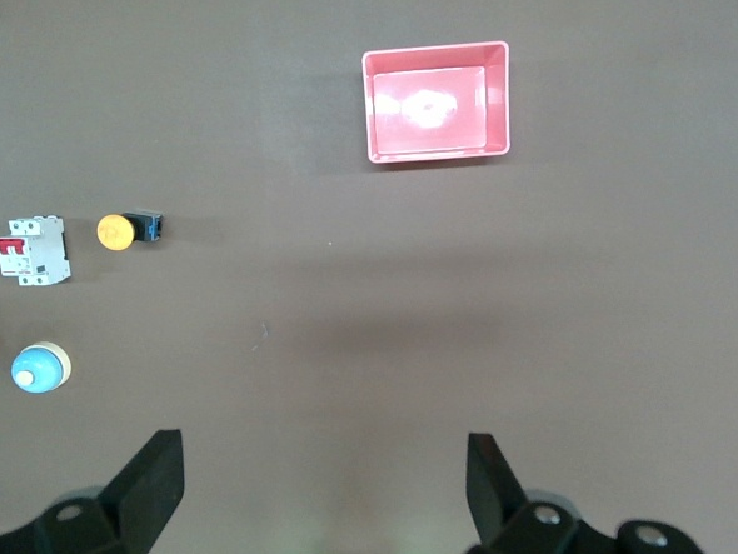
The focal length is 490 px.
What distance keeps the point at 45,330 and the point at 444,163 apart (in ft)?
1.81

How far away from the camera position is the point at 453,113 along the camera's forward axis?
1.802 feet

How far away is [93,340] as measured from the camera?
0.62 metres

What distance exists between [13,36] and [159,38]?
0.558ft

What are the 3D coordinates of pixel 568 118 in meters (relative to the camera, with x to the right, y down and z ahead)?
(0.228, -0.182, 0.551)

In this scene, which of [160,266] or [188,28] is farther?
[160,266]

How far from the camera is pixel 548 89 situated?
54.5 centimetres

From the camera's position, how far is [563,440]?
0.64 metres

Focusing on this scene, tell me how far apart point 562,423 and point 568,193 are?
0.975ft

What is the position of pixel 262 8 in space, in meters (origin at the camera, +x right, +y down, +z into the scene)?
(-0.119, -0.300, 0.530)

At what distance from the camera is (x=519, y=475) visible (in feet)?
2.14

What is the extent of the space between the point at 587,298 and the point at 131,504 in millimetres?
581

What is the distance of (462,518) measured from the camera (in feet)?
2.19

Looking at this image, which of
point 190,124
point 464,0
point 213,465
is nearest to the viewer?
point 464,0

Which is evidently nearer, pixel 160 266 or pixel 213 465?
pixel 160 266

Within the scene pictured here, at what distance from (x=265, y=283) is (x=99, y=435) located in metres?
0.32

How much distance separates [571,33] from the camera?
0.53 meters

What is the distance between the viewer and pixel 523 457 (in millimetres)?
646

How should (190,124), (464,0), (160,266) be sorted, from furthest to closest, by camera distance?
(160,266), (190,124), (464,0)

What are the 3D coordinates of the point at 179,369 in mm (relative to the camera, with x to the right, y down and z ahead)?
(-247, 121, 628)

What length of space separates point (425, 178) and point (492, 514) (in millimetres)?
482

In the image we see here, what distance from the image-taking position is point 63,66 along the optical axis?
547mm

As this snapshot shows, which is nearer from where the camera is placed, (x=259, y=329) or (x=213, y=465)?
(x=259, y=329)
